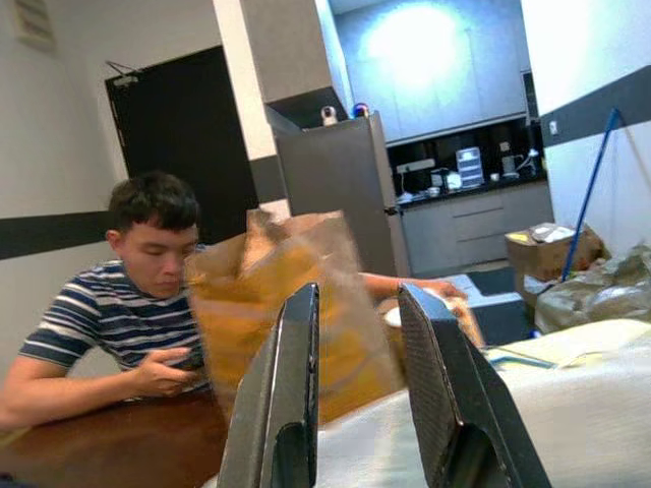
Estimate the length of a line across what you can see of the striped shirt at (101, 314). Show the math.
True size ≈ 20.4 cm
Edges: (90, 270), (112, 355)
Size in the image = √((112 − 90)² + (355 − 270)²) = 88 px
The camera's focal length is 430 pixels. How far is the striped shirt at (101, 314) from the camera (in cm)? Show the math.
Depth = focal length × true size / size in the image = 430 × 20.4 / 88 = 99.7 cm
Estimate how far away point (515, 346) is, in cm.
61.4
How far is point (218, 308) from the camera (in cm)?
40.0
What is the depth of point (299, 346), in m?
0.081
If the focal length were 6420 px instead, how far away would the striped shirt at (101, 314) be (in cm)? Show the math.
Depth = focal length × true size / size in the image = 6420 × 20.4 / 88 = 1488.3 cm
